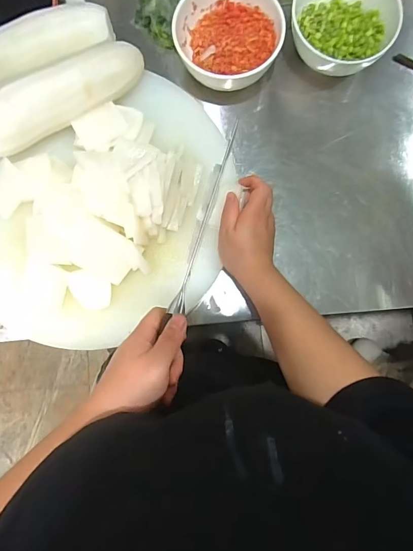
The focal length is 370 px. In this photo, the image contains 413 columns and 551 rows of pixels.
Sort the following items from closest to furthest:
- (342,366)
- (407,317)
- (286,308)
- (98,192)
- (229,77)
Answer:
(342,366) < (286,308) < (98,192) < (229,77) < (407,317)

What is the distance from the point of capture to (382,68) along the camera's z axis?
53.5cm

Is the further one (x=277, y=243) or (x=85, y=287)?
(x=277, y=243)

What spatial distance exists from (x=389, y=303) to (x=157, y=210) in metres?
0.320

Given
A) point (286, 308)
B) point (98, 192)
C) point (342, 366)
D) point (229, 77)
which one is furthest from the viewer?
point (229, 77)

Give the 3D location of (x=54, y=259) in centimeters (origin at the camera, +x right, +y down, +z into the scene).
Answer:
(-18.5, -2.0, 44.6)

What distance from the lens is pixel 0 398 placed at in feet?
4.200

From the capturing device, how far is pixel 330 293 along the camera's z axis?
1.576ft

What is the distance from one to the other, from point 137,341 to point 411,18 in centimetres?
59.2

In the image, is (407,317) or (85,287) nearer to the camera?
(85,287)

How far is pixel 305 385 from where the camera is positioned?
0.355 m

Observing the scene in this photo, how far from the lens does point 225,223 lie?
432mm

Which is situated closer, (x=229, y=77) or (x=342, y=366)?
(x=342, y=366)

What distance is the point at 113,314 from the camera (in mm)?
450

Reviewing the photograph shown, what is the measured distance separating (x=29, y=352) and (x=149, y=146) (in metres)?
1.092

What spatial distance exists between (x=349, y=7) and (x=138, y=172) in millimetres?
368

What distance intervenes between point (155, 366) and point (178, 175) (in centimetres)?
24.9

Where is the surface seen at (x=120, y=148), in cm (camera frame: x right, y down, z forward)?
(-10.5, -15.6, 45.3)

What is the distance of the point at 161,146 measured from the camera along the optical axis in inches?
18.54

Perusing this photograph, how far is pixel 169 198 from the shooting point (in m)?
0.447

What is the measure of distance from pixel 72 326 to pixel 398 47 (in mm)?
597

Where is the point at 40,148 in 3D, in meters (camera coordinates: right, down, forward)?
(-0.212, -0.161, 0.470)

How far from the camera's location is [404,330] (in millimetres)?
1268
